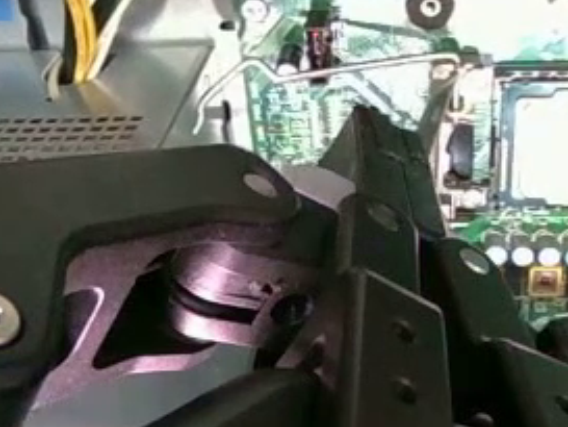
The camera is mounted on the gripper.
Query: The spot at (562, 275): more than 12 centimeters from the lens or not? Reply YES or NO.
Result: YES
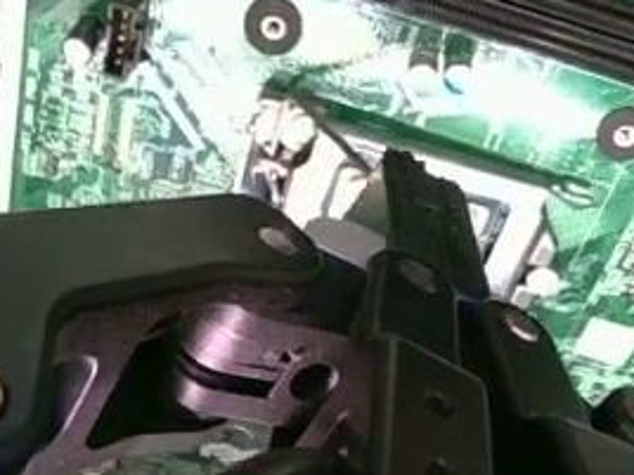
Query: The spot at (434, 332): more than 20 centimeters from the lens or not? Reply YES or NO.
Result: NO
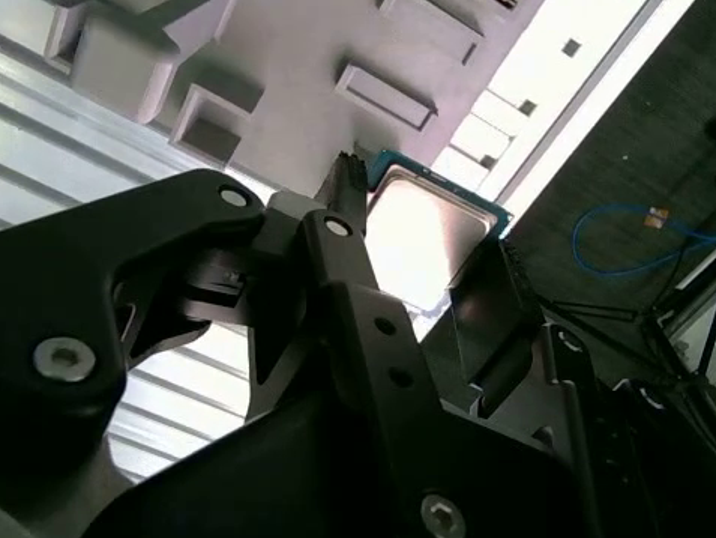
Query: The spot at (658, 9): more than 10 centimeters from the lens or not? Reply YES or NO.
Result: YES
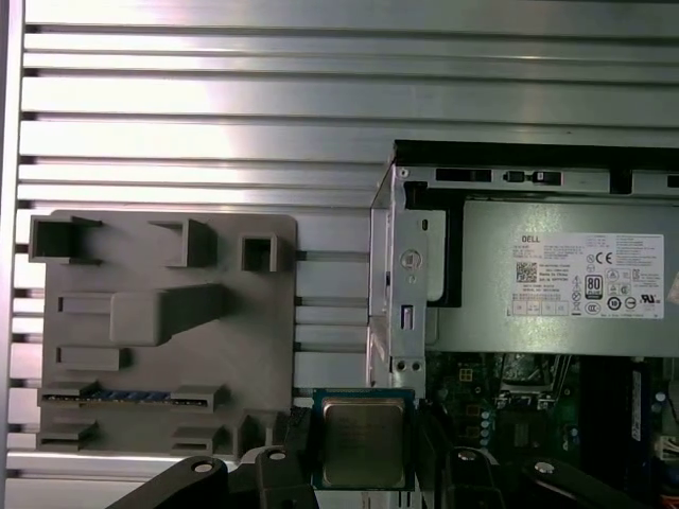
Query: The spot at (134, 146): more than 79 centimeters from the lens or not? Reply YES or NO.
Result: NO
